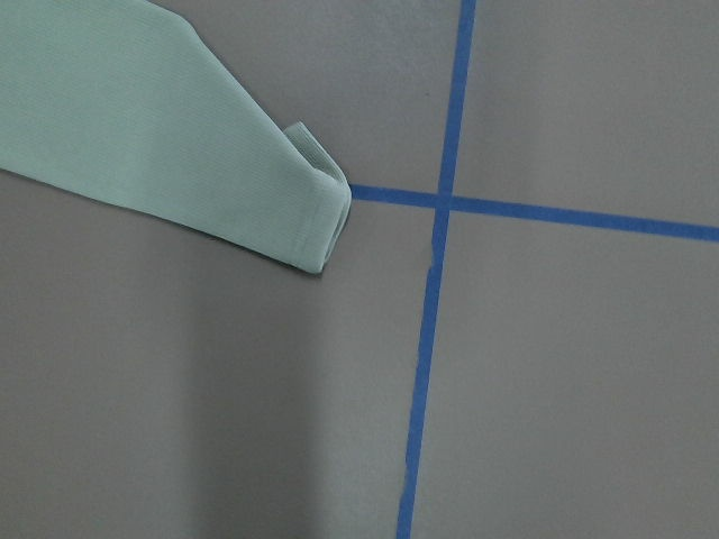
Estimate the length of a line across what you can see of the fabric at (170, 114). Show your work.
Physical span ≈ 12.6 cm
Endpoints: (138, 210), (197, 37)
Apparent span = sqrt((197 - 138)^2 + (210 - 37)^2) = 183 px
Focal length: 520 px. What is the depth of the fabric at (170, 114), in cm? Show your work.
Distance = focal length * physical span / apparent span = 520 * 12.6 / 183 = 35.8 cm
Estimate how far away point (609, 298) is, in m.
0.364
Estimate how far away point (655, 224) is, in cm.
36.2
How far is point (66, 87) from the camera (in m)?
0.361
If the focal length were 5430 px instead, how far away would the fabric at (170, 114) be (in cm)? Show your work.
Distance = focal length * physical span / apparent span = 5430 * 12.6 / 183 = 373.9 cm
